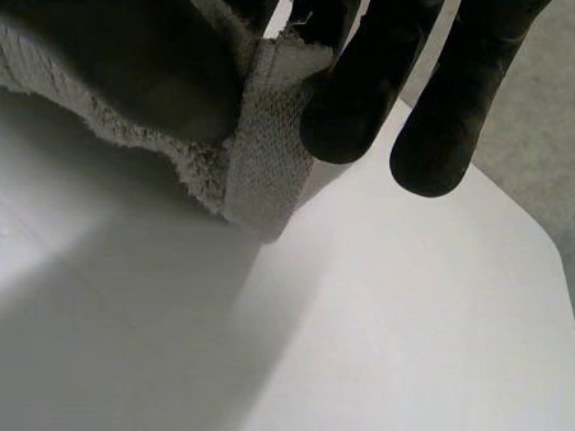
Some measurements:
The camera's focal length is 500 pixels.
* **the surface at column 94, row 362 depth (from camera):** 17 centimetres
* **farther item, the surface at column 57, row 158 vs the surface at column 545, row 392:** the surface at column 545, row 392
* **distance the surface at column 436, row 263 to the surface at column 94, row 362:** 28 centimetres
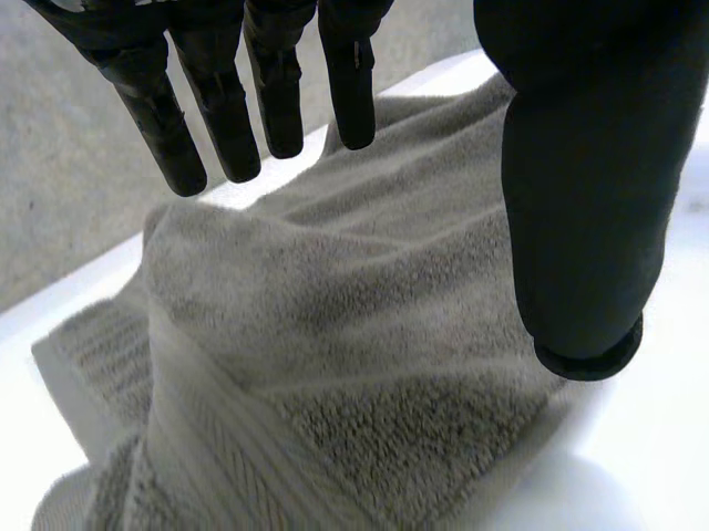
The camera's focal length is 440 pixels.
* **the surface at column 19, row 94 depth (from camera):** 55 centimetres
* **farther item, the surface at column 306, row 132 vs the surface at column 34, row 249:** the surface at column 306, row 132
* **distance the surface at column 34, row 249 to the surface at column 306, row 132:** 48 centimetres
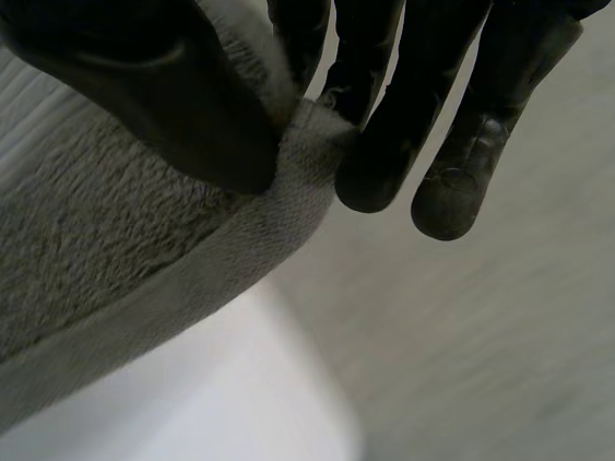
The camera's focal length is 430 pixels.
* **the surface at column 350, row 404 depth (from camera):** 63 centimetres
* **farther item, the surface at column 575, row 81 vs the surface at column 423, row 359:** the surface at column 423, row 359
* **distance the surface at column 126, row 427 to the surface at column 243, row 373:** 19 centimetres
